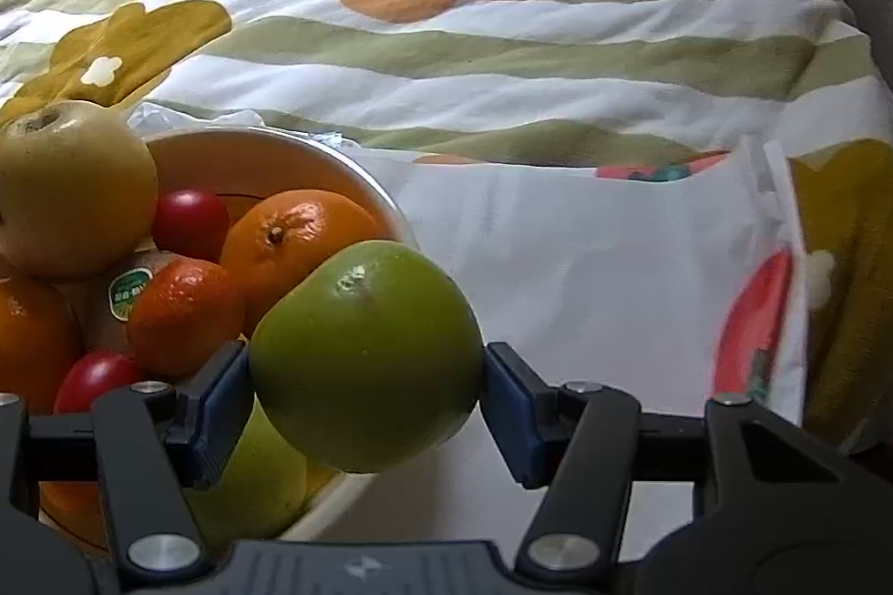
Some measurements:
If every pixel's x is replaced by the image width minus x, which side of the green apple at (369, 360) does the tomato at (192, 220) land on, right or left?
right
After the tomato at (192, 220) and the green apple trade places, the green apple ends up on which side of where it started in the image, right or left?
left
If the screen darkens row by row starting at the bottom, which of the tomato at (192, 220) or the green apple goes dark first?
the green apple
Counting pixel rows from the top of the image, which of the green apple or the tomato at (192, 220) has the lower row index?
the tomato
